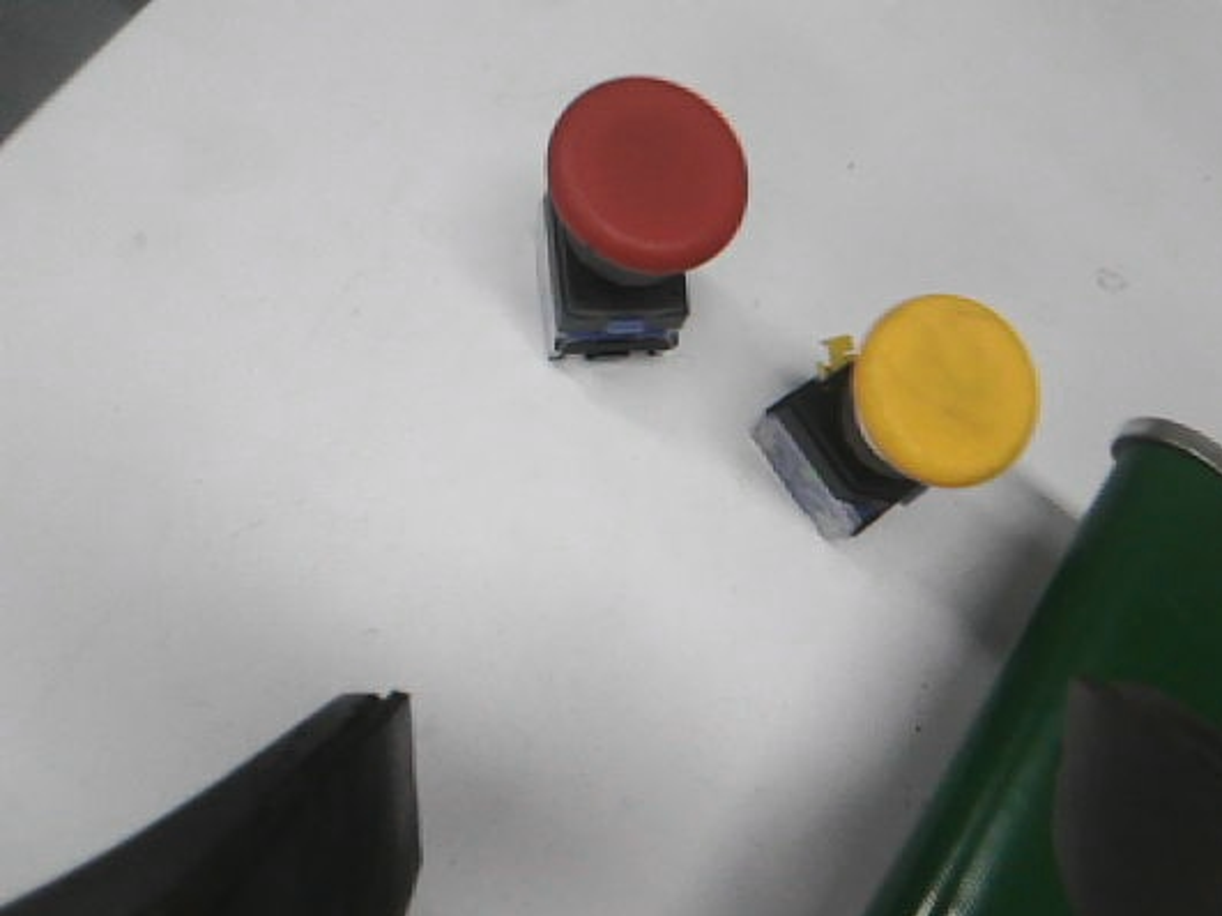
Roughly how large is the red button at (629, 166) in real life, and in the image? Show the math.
True size ≈ 3.8 cm
Endpoints: (555, 129), (740, 221)
Apparent size = √((740 - 555)² + (221 - 129)²) = 207 px
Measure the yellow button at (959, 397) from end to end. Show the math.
True size ≈ 3.7 cm
Endpoints: (861, 348), (1030, 433)
Apparent size = √((1030 - 861)² + (433 - 348)²) = 189 px
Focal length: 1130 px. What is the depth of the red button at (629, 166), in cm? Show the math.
Depth = focal length · true size / apparent size = 1130 · 3.8 / 207 = 20.7 cm
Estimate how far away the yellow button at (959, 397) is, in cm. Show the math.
Depth = focal length · true size / apparent size = 1130 · 3.7 / 189 = 22.1 cm
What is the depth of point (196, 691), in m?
0.245
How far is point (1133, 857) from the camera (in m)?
0.103
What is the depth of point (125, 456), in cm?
24.9
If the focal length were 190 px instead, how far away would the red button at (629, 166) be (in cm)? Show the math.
Depth = focal length · true size / apparent size = 190 · 3.8 / 207 = 3.5 cm
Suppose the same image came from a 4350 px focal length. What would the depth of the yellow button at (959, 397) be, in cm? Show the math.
Depth = focal length · true size / apparent size = 4350 · 3.7 / 189 = 85.2 cm
